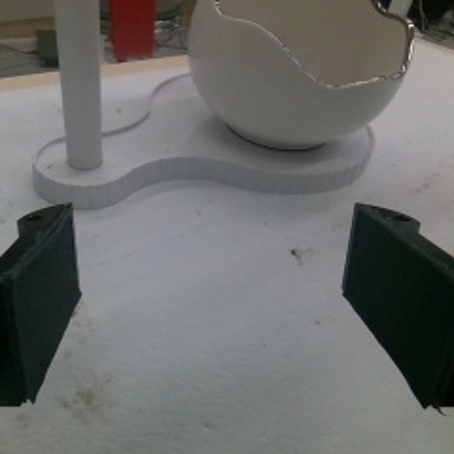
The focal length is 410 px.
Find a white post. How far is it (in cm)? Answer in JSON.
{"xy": [80, 135], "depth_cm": 22.4}
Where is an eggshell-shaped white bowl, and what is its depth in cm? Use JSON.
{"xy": [282, 99], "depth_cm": 22.4}
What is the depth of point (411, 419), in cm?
15.5
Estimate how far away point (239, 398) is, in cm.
15.4
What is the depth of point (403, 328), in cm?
8.6
